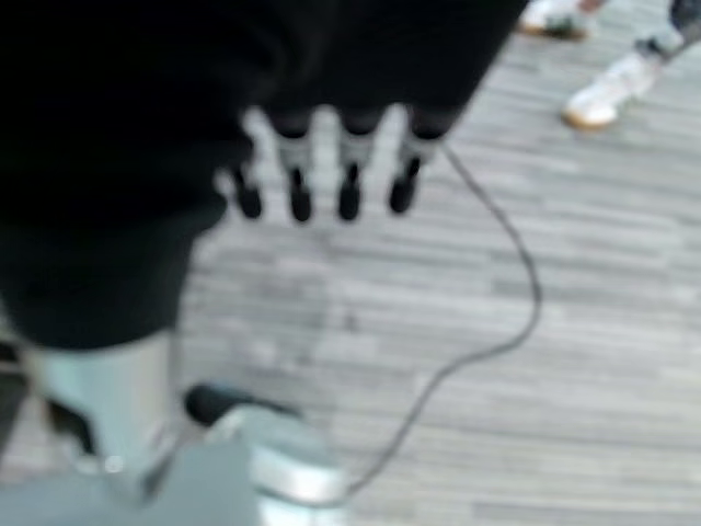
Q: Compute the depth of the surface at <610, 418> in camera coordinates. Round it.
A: Around 62 centimeters.
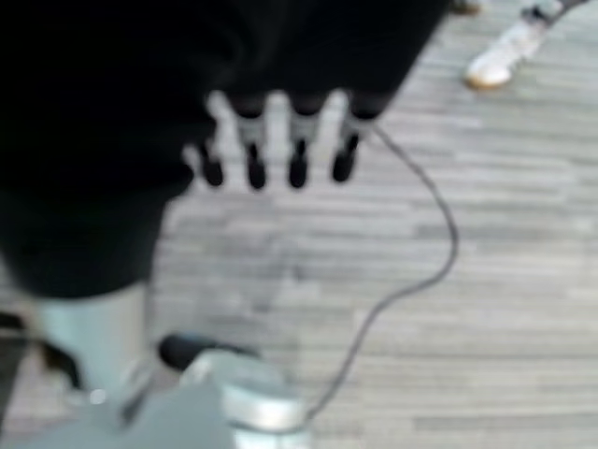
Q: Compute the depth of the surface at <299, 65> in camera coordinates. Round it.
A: Around 9 centimeters.
